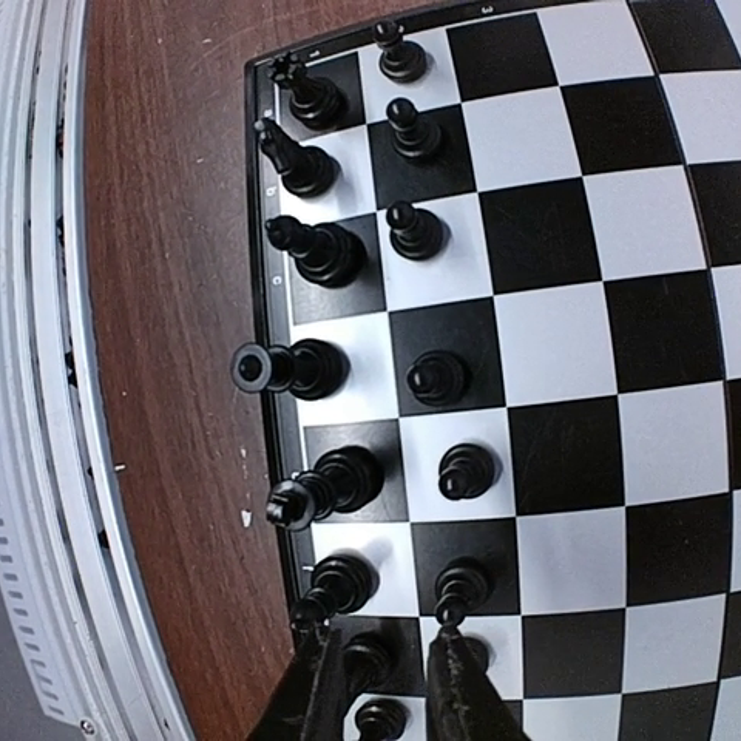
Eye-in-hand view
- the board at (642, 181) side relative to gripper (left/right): right
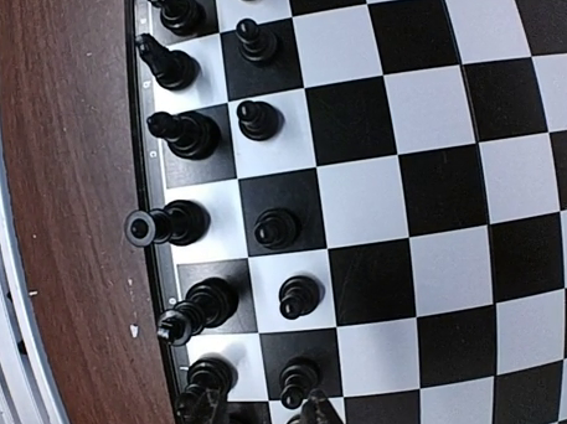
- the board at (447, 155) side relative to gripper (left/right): right
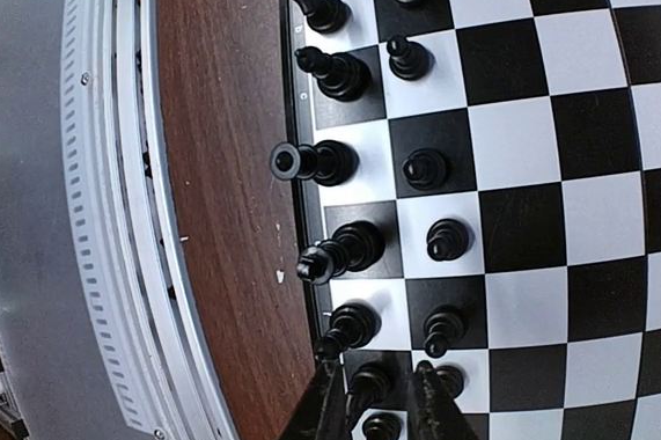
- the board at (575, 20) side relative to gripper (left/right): right
